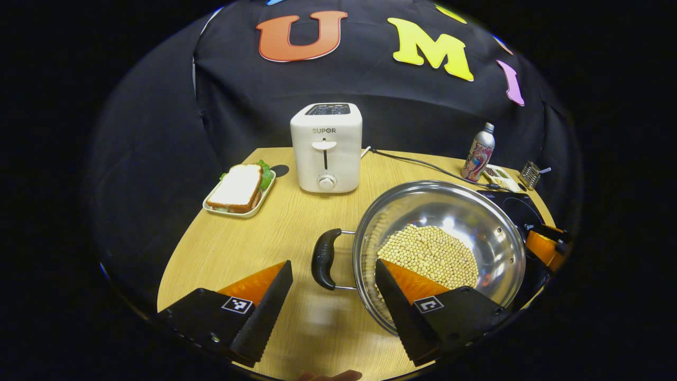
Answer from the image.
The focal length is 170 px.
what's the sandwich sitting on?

the sandwich is on a small, light-coloured tray.

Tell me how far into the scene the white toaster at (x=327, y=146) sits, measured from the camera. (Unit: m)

0.24 meters

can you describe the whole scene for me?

a gripper with black and orange fingers is reaching over a light wooden table. on the table there's a sandwich on a small tray, a white toaster, a bottle and a shiny metal pot with pale round beans in it. behind it all is a dark cloth with big colourful letters on it.

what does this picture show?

it shows a robot-style gripper over a wooden table set with a few kitchen things and some food, in front of a dark cloth backdrop.

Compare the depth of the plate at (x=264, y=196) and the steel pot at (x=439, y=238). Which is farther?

the plate

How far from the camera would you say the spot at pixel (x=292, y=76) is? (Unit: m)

0.39 meters

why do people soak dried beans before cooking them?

so they soften and cook faster

